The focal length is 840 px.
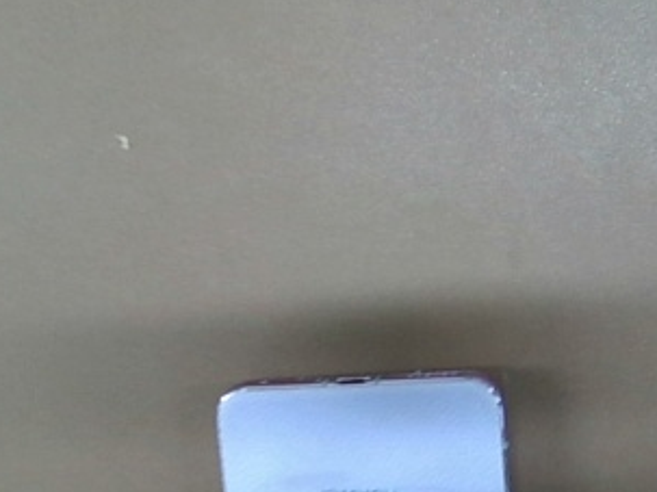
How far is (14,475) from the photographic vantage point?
0.247m

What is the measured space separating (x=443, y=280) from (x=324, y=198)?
38mm

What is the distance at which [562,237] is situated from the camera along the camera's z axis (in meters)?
0.213

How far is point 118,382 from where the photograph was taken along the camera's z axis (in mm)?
240

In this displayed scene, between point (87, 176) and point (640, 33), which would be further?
point (87, 176)

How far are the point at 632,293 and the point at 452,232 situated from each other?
0.049 m

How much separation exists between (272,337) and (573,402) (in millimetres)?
82

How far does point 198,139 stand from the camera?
23.1 centimetres

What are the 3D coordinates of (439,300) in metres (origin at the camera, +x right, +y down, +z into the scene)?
(0.029, 0.014, 0.220)

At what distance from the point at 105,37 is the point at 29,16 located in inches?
0.90

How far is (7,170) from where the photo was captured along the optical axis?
243 mm

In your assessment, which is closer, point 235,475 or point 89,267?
point 235,475

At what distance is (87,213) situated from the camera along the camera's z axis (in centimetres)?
23.9

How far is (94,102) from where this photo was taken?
0.237m

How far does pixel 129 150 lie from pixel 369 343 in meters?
0.084

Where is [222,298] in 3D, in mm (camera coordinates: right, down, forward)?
(-29, 14, 232)

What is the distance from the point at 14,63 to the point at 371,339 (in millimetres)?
125

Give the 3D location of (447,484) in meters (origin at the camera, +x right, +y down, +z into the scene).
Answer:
(0.029, 0.058, 0.200)

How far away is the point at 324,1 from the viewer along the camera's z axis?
222 millimetres

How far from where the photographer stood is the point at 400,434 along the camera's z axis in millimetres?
201
